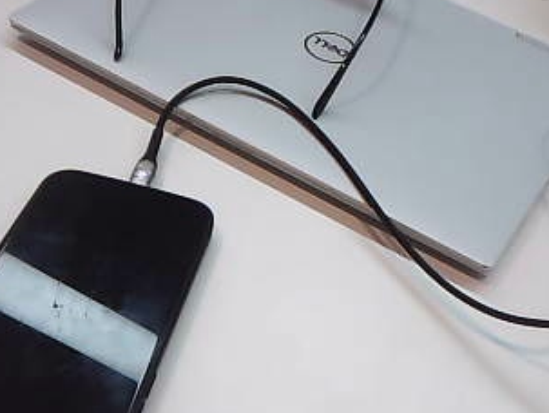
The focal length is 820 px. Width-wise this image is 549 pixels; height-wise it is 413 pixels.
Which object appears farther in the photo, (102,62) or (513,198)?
(102,62)

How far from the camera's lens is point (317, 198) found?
42.0 centimetres

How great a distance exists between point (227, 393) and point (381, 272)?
102mm

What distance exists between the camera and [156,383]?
33.1cm

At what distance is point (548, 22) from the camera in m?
0.58

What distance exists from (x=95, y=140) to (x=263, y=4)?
0.497 ft

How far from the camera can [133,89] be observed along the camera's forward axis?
453 millimetres

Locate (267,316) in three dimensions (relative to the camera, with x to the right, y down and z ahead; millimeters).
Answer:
(-3, 48, 362)

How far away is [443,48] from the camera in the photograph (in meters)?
0.51

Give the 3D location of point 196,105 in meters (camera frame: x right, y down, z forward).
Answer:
(-0.040, -0.052, 0.444)

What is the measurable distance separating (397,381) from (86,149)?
196 millimetres

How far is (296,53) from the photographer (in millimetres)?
487

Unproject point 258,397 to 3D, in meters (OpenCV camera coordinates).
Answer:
(-0.007, 0.078, 0.331)

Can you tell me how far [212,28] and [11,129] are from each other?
0.13 meters

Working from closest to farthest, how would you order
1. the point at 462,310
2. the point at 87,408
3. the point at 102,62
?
1. the point at 87,408
2. the point at 462,310
3. the point at 102,62

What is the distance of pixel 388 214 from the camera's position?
1.317 ft

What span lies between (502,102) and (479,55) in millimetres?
45

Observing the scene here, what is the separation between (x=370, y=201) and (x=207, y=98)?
0.357 ft

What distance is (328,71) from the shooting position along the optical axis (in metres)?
0.48

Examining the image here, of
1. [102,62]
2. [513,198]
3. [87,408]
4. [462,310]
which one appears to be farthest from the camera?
[102,62]

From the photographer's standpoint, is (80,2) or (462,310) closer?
(462,310)

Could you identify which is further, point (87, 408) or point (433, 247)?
point (433, 247)

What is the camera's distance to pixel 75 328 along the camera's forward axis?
33.3 centimetres
